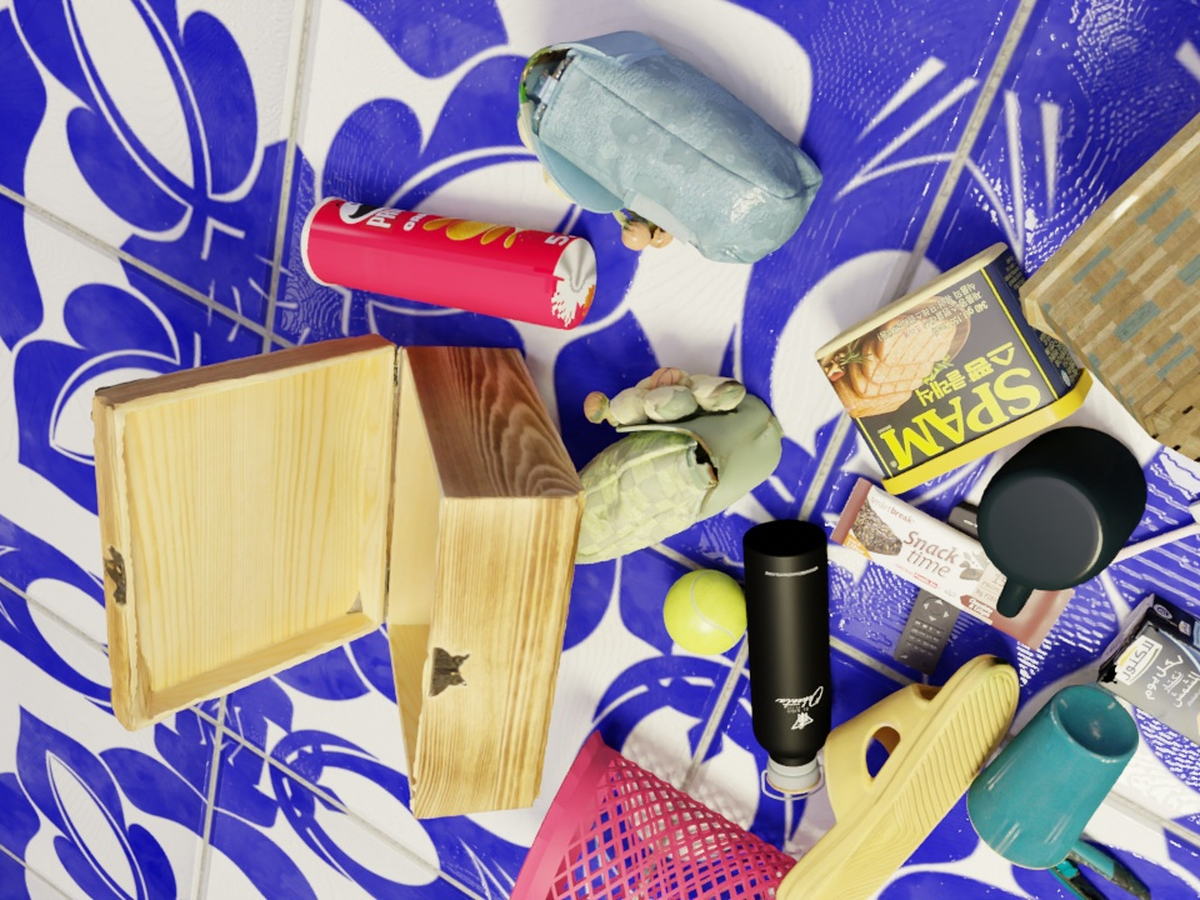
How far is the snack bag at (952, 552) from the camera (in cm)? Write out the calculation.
Edges: (844, 508), (1056, 621)
True size parallel to the image plane ~ 16.4 cm
Apparent size = sqrt((1056 - 844)**2 + (621 - 508)**2) = 240 px
Focal length ~ 1150 px
Distance from the camera = focal length * true size / apparent size = 1150 * 16.4 / 240 = 78.6 cm
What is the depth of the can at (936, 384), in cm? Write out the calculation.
Edges: (884, 486), (1086, 370)
True size parallel to the image plane ~ 14.6 cm
Apparent size = sqrt((1086 - 884)**2 + (486 - 370)**2) = 233 px
Distance from the camera = focal length * true size / apparent size = 1150 * 14.6 / 233 = 72.1 cm
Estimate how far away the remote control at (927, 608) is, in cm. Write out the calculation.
Edges: (976, 506), (911, 668)
True size parallel to the image plane ~ 12.3 cm
Apparent size = sqrt((976 - 911)**2 + (668 - 506)**2) = 175 px
Distance from the camera = focal length * true size / apparent size = 1150 * 12.3 / 175 = 80.8 cm
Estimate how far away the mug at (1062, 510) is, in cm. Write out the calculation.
Edges: (1064, 427), (1064, 589)
True size parallel to the image plane ~ 10.1 cm
Apparent size = 589 - 427 = 162 px
Distance from the camera = focal length * true size / apparent size = 1150 * 10.1 / 162 = 71.7 cm
